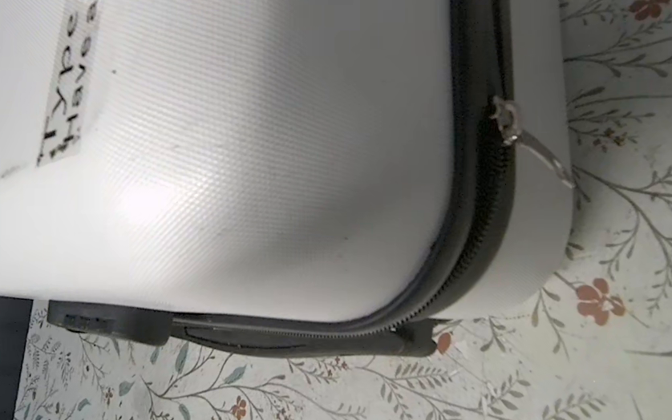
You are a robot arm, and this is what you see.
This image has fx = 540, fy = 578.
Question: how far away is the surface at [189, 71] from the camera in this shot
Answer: around 4.3 inches

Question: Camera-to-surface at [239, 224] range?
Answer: around 4.4 inches

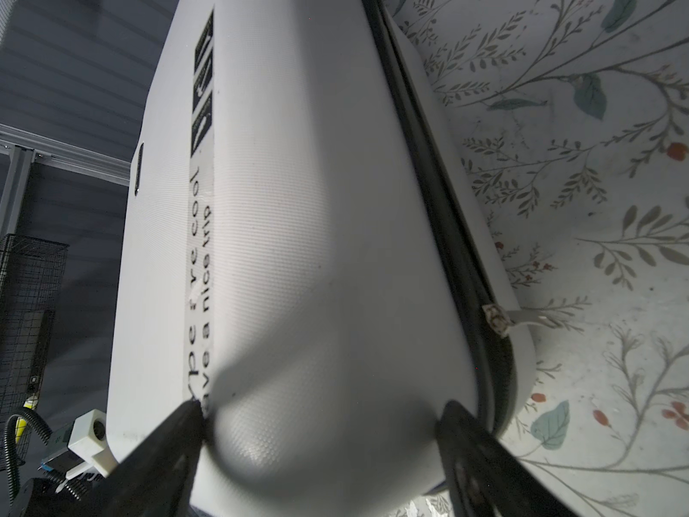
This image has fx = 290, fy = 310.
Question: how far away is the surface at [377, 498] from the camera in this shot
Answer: around 3.5 inches

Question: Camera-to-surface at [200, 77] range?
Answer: around 5.6 inches

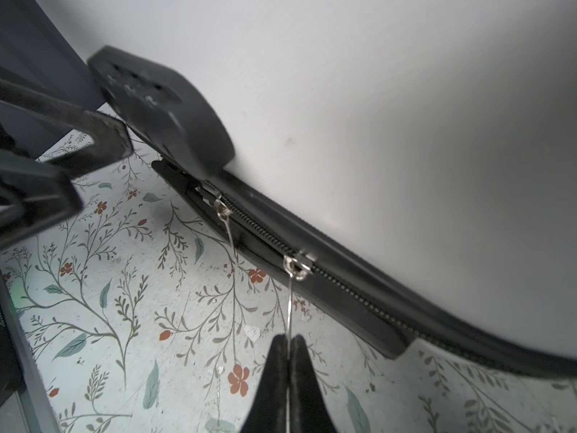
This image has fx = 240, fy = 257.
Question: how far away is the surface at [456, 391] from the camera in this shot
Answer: around 5.8 inches

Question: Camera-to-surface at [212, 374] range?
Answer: around 7.3 inches

